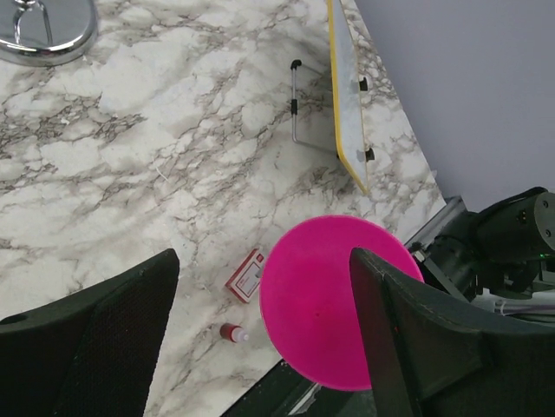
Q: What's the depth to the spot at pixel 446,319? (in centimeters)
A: It's roughly 7.1 cm from the lens.
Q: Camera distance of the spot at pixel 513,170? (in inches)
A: 27.8 in, roughly.
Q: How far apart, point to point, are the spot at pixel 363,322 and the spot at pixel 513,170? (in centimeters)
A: They're about 74.9 cm apart.
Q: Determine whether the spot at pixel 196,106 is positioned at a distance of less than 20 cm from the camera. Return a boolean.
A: false
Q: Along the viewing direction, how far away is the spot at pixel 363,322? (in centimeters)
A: Somewhere near 12.7 cm.
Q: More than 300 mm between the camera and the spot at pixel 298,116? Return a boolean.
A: true
